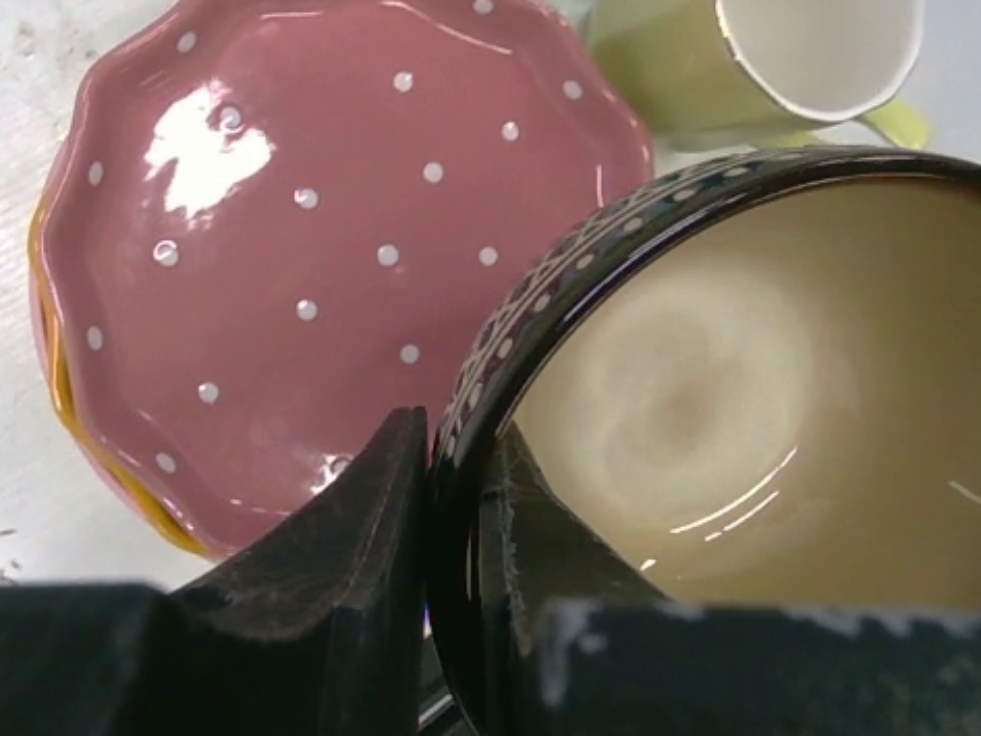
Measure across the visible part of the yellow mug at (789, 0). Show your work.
True span ≈ 10.8 cm
Opposite edges: (600, 0), (923, 0)
Span in pixels = 923 - 600 = 323 px
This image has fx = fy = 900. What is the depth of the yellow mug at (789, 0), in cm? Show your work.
Distance from the camera = focal length * true span / span in pixels = 900 * 10.8 / 323 = 30.1 cm
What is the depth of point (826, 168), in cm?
11.0
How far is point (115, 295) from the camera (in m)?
0.262
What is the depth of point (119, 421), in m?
0.259
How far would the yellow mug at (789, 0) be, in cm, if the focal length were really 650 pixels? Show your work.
Distance from the camera = focal length * true span / span in pixels = 650 * 10.8 / 323 = 21.7 cm
